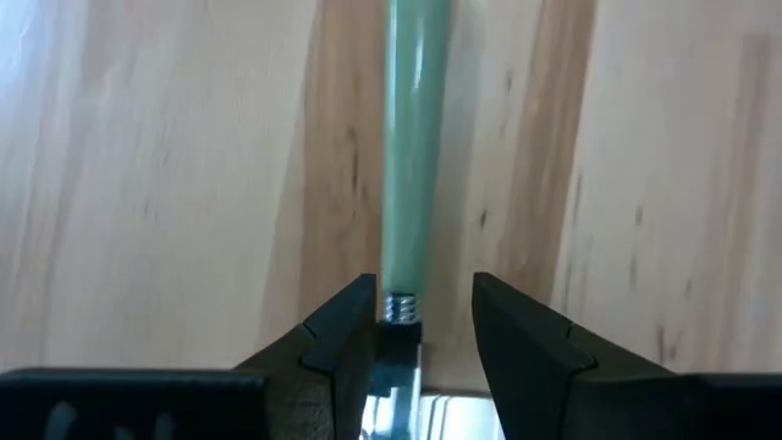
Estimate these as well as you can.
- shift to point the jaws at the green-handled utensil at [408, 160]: Left 1 centimeter, then up 4 centimeters
